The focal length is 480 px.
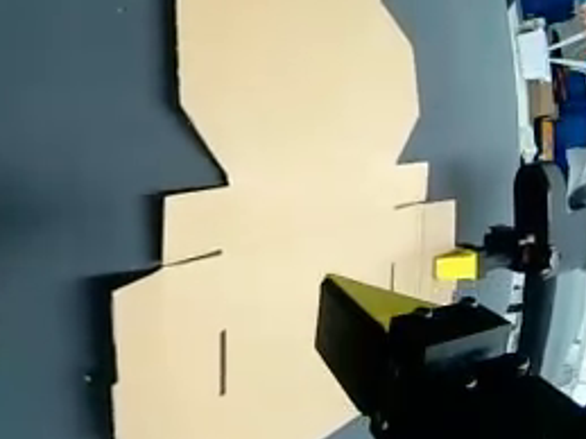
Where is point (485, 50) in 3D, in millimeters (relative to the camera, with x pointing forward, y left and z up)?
(598, -278, 210)

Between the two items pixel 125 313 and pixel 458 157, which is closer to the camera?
pixel 125 313

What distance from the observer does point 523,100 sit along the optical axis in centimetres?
369.3

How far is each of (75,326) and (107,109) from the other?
0.105 metres

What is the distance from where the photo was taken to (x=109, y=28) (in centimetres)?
19.9

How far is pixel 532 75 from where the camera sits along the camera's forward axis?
11.806ft

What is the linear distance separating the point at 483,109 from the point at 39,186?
0.552 meters

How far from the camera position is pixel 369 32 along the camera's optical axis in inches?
14.24

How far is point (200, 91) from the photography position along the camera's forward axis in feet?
0.788

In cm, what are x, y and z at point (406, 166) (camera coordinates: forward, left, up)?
(41.4, -10.1, 4.2)

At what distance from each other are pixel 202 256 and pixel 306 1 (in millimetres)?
183

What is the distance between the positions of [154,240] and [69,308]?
0.181 ft

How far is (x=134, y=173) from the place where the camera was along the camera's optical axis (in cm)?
21.9

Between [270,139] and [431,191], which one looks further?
[431,191]

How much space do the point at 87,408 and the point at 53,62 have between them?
0.561 feet

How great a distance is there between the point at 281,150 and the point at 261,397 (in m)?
0.162

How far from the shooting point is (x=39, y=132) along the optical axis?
180mm

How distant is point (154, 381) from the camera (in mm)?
239

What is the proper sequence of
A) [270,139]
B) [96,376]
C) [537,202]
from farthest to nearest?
1. [537,202]
2. [270,139]
3. [96,376]

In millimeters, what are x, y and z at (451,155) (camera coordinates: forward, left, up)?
(497, -174, 61)

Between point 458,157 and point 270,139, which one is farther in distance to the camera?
point 458,157

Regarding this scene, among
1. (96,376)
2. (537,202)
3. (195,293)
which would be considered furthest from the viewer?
(537,202)

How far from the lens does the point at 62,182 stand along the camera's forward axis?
191 millimetres
